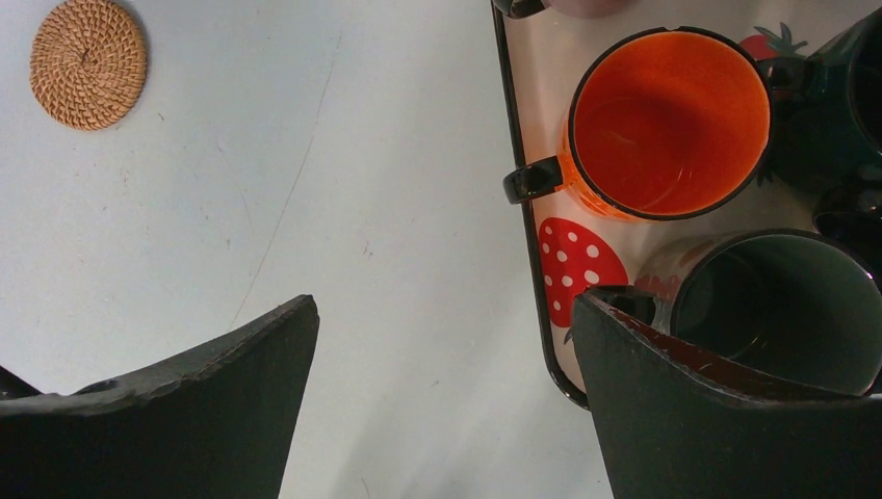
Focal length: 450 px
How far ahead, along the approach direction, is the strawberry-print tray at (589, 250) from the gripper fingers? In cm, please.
10.3 cm
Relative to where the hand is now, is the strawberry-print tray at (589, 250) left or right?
right
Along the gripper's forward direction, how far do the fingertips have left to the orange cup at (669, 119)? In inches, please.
6.0 in
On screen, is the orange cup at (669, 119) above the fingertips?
yes
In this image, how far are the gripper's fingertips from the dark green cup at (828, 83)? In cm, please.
20.7 cm
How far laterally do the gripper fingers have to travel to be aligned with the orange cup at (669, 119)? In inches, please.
5.4 in to the right
